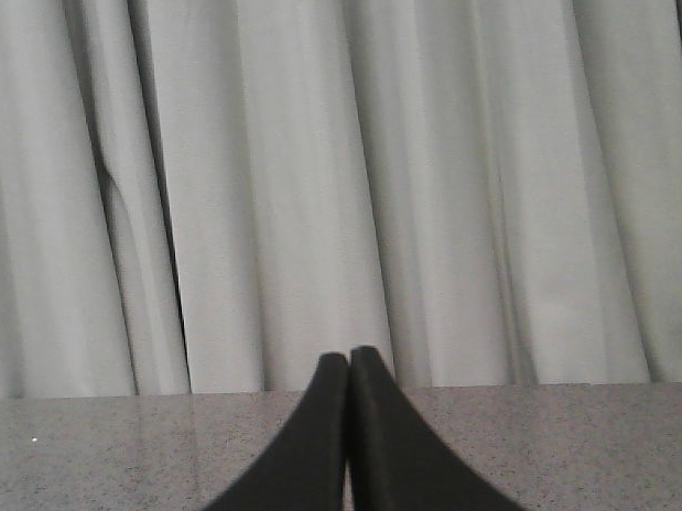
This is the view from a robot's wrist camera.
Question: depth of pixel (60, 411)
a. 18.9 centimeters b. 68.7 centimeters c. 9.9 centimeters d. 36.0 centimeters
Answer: b. 68.7 centimeters

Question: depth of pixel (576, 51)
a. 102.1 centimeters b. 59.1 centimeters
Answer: b. 59.1 centimeters

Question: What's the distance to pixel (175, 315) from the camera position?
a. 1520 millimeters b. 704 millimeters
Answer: b. 704 millimeters

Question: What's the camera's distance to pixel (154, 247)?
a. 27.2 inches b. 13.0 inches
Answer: a. 27.2 inches

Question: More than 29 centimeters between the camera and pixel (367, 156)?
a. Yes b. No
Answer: a. Yes

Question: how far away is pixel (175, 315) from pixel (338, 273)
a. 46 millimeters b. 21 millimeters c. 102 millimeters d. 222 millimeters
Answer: d. 222 millimeters

